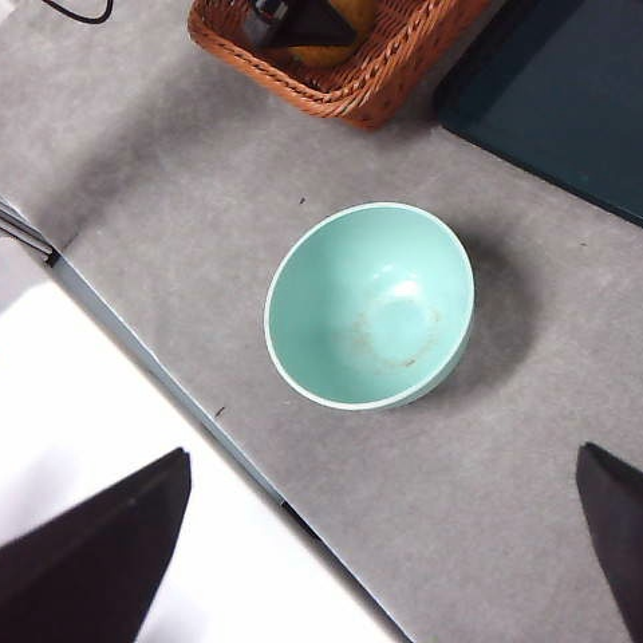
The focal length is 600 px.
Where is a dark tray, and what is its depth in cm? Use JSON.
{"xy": [642, 121], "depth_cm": 36.5}
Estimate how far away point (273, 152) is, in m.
0.463
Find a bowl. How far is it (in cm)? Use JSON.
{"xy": [370, 306], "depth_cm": 38.2}
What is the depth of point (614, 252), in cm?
34.6
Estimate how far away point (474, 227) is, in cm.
38.3
